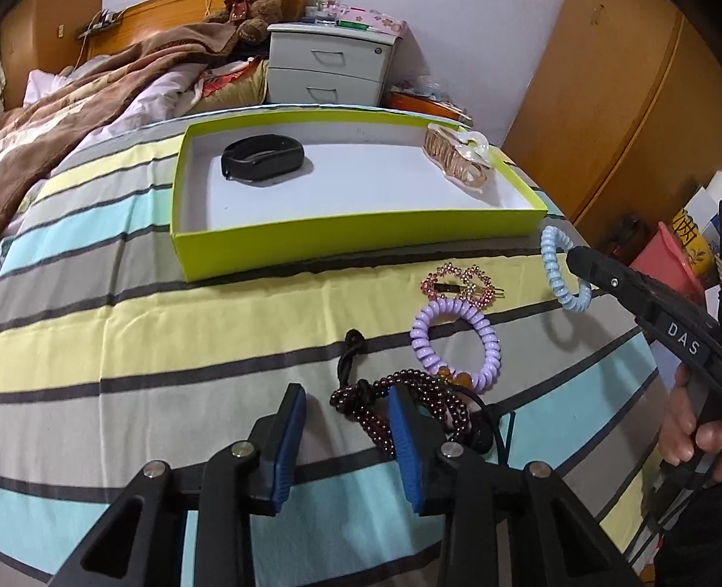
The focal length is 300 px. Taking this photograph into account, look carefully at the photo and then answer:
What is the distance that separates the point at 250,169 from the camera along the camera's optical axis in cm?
18.9

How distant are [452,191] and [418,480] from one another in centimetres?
24.1

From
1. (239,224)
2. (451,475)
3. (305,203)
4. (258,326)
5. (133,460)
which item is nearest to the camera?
(451,475)

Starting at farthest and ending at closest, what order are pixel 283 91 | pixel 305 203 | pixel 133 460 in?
pixel 283 91 > pixel 305 203 > pixel 133 460

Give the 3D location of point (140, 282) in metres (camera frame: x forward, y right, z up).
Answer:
(0.136, -0.123, 0.009)

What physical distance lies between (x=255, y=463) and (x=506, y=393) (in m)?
0.14

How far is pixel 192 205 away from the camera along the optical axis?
171 millimetres

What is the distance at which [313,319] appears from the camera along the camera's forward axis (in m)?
0.15

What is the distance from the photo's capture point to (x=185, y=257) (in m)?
0.13

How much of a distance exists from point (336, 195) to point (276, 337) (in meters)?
0.12

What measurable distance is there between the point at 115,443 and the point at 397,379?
134 mm

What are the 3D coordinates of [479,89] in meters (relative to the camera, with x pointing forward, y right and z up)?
(1.085, 0.561, 0.956)

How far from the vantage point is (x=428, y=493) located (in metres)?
0.06

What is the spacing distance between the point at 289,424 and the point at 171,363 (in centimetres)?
7.5

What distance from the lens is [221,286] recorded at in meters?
0.15

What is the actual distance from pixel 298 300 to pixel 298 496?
95mm

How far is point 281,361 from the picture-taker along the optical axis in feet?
0.43

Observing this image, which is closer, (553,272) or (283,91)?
(553,272)

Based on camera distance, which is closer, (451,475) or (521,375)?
(451,475)

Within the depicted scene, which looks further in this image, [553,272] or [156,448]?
[553,272]

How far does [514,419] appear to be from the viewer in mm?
137

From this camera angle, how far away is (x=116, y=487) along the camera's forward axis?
7.5 centimetres

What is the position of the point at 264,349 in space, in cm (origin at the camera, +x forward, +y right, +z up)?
(13.3, -4.5, -2.6)
